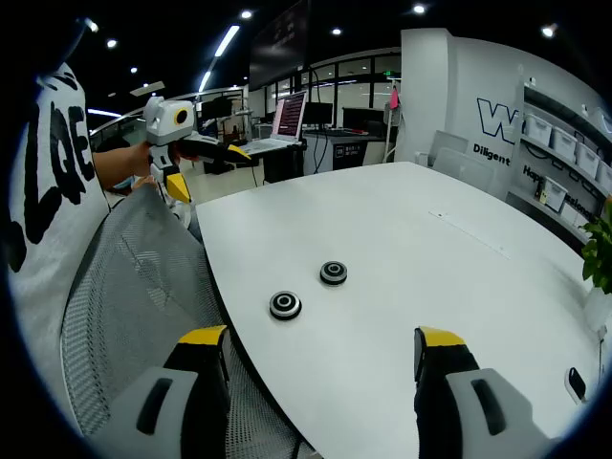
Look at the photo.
**Where along the depth axis is the spot at pixel (482, 191), counting from the camera?
(a) 2.6 feet (b) 5.1 feet (c) 7.2 feet (d) 3.6 feet**
(a)

**Is the spot at pixel (360, 263) farther from the camera than the spot at pixel (356, 158)?
(a) Yes (b) No**
(b)

**How far does the camera sit from the spot at pixel (381, 324)?
(a) 0.8 feet (b) 1.8 feet**
(a)

**How do the spot at pixel (216, 174) and the spot at pixel (340, 158) compare, which is closer to the camera?
(a) the spot at pixel (216, 174) (b) the spot at pixel (340, 158)**
(b)

**Please determine how far apart the spot at pixel (360, 263) and the spot at pixel (200, 99) are.
(a) 18.4 feet (b) 11.5 feet**
(a)

**The spot at pixel (200, 99) is how far from the camera?
(a) 5.5 feet (b) 11.9 feet**
(b)

